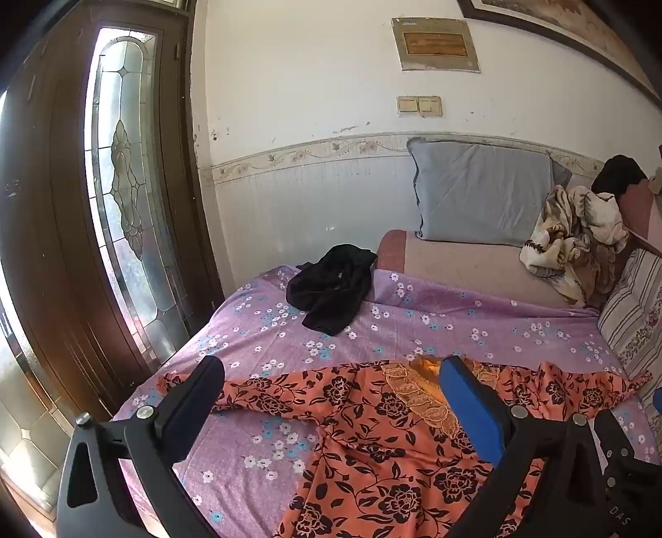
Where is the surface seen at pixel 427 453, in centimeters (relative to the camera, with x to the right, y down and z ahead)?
(16.8, 29.1, 34.0)

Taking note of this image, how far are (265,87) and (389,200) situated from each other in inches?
30.56

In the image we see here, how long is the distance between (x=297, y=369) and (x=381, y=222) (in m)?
0.665

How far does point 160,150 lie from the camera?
2.653 ft

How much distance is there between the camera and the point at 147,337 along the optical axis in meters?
0.843

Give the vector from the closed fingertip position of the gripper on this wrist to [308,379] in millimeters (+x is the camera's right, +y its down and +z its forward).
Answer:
(-47, 178, 405)

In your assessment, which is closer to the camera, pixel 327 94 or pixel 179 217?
pixel 327 94

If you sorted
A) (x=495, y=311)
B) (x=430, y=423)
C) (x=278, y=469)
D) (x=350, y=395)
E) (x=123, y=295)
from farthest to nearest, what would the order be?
(x=123, y=295) → (x=495, y=311) → (x=350, y=395) → (x=430, y=423) → (x=278, y=469)

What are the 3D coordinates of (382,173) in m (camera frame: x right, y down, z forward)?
(0.202, -0.425, 0.895)

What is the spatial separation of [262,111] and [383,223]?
74.9 cm

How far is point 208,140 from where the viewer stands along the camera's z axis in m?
1.044

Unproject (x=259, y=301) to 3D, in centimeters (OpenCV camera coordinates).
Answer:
(-25.2, 6.3, 88.7)

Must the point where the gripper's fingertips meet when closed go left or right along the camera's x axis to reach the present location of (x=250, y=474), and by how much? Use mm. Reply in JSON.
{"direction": "left", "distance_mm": 133}

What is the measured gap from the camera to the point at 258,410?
42.1 cm

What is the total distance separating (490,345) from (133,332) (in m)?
1.232

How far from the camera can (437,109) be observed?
2.378 feet

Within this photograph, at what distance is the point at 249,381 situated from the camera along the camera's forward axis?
1.790ft

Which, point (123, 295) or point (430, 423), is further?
point (123, 295)

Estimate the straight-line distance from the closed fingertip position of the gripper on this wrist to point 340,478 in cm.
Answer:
33.5

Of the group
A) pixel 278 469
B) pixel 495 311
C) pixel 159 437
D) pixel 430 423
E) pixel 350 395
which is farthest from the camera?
pixel 495 311

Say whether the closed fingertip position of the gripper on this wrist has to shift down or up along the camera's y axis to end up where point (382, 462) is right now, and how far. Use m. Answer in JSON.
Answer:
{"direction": "down", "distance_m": 0.263}

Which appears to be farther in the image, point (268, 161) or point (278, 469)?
point (268, 161)

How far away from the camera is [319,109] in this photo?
860 mm

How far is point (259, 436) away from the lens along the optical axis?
1.326 ft

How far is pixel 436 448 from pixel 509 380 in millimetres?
249

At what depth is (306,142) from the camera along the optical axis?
935 mm

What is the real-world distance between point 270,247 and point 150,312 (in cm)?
64.8
